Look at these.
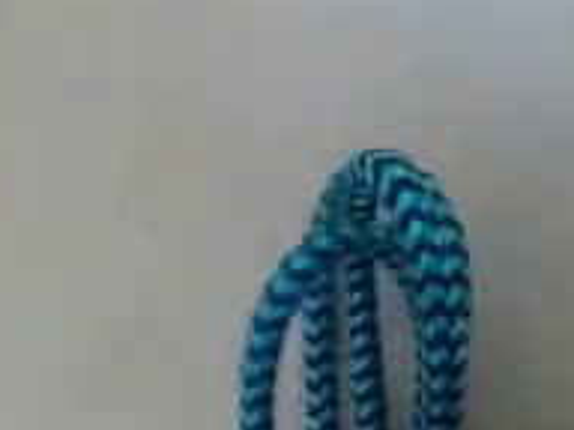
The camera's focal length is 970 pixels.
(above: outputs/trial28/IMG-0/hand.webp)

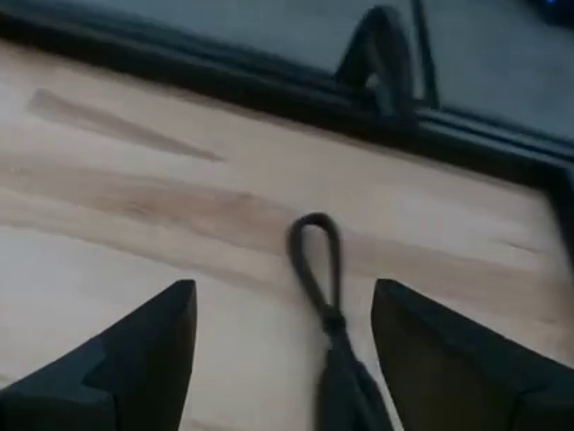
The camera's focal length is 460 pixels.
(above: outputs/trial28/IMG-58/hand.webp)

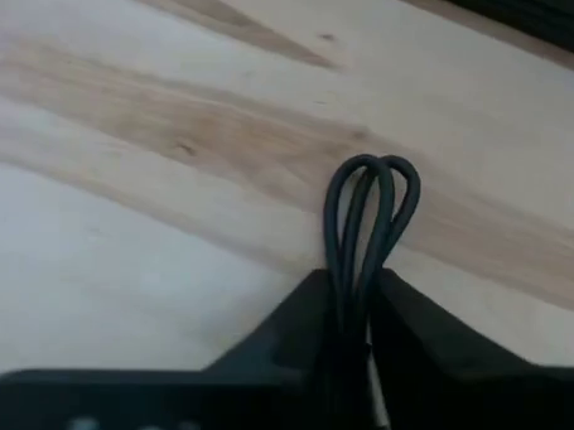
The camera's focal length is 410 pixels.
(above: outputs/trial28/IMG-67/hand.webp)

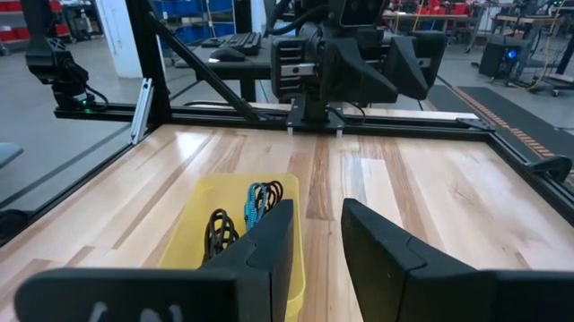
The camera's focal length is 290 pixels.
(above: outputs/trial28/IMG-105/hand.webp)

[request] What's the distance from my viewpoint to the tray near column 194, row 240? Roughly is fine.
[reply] 32 centimetres.
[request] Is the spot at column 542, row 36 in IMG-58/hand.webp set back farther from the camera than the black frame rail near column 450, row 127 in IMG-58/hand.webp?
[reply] Yes.
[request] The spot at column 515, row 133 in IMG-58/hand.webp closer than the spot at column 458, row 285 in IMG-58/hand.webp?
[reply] No.
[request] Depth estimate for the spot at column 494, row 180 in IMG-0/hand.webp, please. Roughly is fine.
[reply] 11 centimetres.
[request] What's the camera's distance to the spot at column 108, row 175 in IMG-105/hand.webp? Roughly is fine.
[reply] 49 centimetres.
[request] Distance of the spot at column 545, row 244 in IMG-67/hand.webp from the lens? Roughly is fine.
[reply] 11 centimetres.
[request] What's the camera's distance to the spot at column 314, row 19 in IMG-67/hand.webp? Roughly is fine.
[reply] 12 centimetres.
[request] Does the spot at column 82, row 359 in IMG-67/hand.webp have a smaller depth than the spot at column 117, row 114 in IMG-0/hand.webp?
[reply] Yes.
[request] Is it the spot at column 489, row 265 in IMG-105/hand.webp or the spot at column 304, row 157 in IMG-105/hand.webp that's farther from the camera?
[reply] The spot at column 304, row 157 in IMG-105/hand.webp.
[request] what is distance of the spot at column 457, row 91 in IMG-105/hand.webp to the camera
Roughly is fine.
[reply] 370 centimetres.
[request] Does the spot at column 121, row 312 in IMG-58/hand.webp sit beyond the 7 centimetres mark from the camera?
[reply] Yes.
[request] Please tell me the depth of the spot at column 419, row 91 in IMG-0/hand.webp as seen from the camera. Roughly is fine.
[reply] 11 centimetres.
